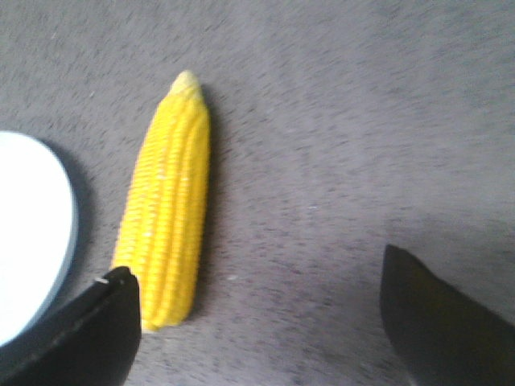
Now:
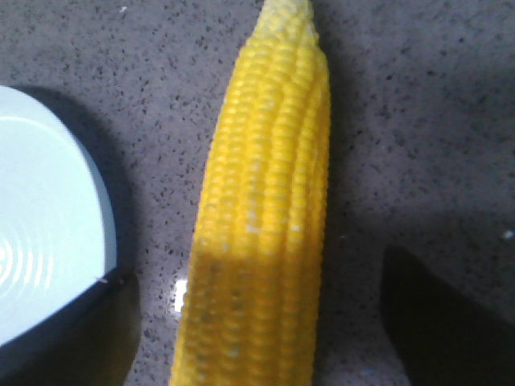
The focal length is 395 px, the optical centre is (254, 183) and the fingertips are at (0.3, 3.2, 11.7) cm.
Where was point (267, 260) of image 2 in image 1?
[168, 191]
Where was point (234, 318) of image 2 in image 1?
[149, 217]
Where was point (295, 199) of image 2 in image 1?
[185, 165]
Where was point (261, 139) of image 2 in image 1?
[167, 137]
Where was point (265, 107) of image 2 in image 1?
[170, 124]
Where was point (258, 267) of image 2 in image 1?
[163, 194]
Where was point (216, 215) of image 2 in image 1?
[142, 174]
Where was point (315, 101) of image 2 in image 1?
[198, 123]
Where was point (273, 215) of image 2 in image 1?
[172, 171]
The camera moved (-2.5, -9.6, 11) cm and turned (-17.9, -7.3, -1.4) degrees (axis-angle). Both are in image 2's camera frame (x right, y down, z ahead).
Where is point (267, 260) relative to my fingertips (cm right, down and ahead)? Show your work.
Match in image 1: (168, 191)
Lens distortion: small
Without the rotation = (168, 191) rotated by (17.9, 7.3, 1.4) degrees = (219, 64)
Disparity in y = 64 - 260 = -196 px
Pixels from centre = 64 - 183 = -119 px
Depth = (focal length * move down - pixels from centre * move ahead) / disparity = (395 * (-9.6) - (-119) * 11) / (-196) = (-3792 - (-1309)) / (-196) = -2483 / (-196) = 12.7 cm
Right of the camera = (x - centre x) * depth / focal length = (267 - 254) * 12.7 / 395 = 0.4 cm
Down from the camera = (y - centre y) * depth / focal length = (260 - 183) * 12.7 / 395 = 2.5 cm
Offset = (right, down, depth) - fingertips = (0.4, 2.5, 12.7) - (0.3, 3.2, 11.7) = (0.1, -0.7, 1.0) cm
Between the fingers? maybe
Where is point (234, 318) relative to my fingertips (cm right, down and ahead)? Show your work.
Match in image 1: (149, 217)
Lens distortion: small
Without the rotation = (149, 217) rotated by (17.9, 7.3, 1.4) degrees = (201, 91)
Disparity in y = 91 - 318 = -227 px
Pixels from centre = 91 - 183 = -92 px
Depth = (focal length * move down - pixels from centre * move ahead) / disparity = (395 * (-9.6) - (-92) * 11) / (-227) = (-3792 - (-1012)) / (-227) = -2780 / (-227) = 12.2 cm
Right of the camera = (x - centre x) * depth / focal length = (234 - 254) * 12.2 / 395 = -0.6 cm
Down from the camera = (y - centre y) * depth / focal length = (318 - 183) * 12.2 / 395 = 4.2 cm
Offset = (right, down, depth) - fingertips = (-0.6, 4.2, 12.2) - (0.3, 3.2, 11.7) = (-0.9, 1.0, 0.5) cm
Between the fingers? maybe
